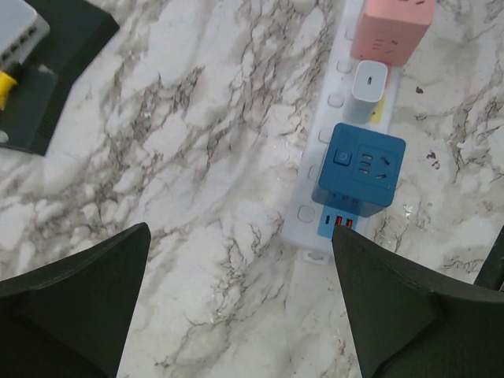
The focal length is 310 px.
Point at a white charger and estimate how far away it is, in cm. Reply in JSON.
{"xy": [368, 87], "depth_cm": 27.9}
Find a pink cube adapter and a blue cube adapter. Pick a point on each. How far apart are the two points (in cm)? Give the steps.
Pink cube adapter: pixel (391, 27), depth ~ 28.0 cm
Blue cube adapter: pixel (361, 168), depth ~ 24.6 cm
Gap in the image plane ~ 13.9 cm
Depth gap = 28.0 - 24.6 = 3.4 cm
Straight-line distance = sqrt(gap in the image plane**2 + depth gap**2) = sqrt(13.9**2 + 3.4**2) = 14.3 cm
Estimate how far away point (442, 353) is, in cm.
6.5
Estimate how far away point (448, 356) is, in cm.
6.4
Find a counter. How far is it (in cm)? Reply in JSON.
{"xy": [198, 157], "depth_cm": 35.7}
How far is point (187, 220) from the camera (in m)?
0.341
